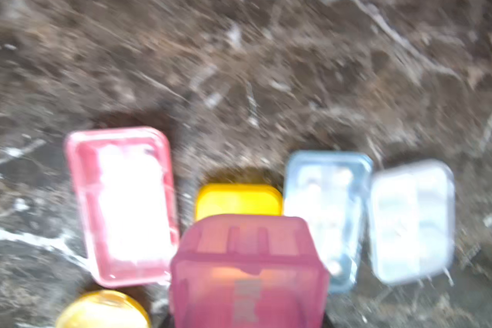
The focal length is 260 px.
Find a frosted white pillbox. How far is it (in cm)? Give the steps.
Position in the image: (412, 190)
Edge pixels: (409, 164), (415, 280)
Apparent size = sqrt((415 - 409)^2 + (280 - 164)^2) = 116 px
Actual size: about 10.0 cm
Distance = focal length * actual size / apparent size = 260 * 10.0 / 116 = 22.4 cm
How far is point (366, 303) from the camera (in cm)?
25.7
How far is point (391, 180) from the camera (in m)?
0.209
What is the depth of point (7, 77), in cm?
18.2
